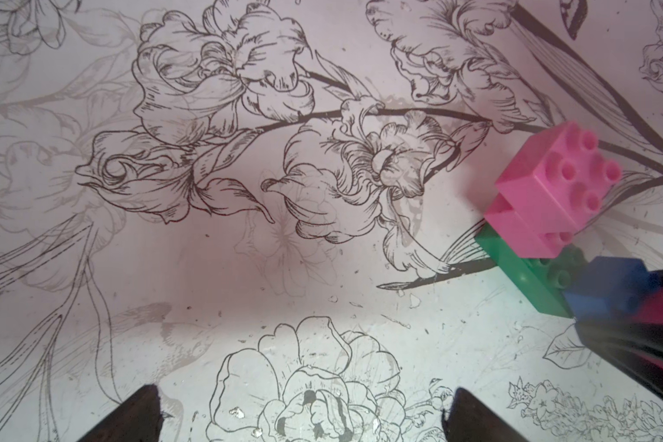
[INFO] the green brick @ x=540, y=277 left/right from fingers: Right: 127 millimetres.
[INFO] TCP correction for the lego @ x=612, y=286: Right: 148 millimetres, up: 5 millimetres.
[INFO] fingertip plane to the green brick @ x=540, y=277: 70 millimetres.
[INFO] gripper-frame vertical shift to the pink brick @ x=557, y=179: Up: 55 millimetres.
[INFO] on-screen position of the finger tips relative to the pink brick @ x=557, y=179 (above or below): Below.
